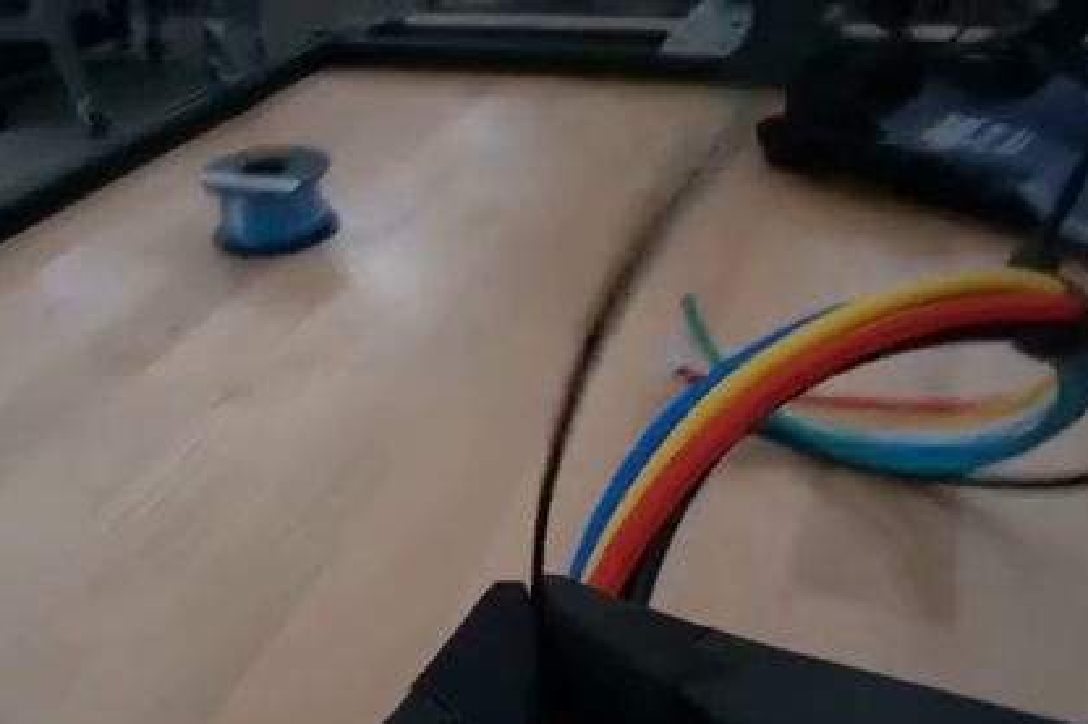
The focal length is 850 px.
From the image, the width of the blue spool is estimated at 1.9 in.
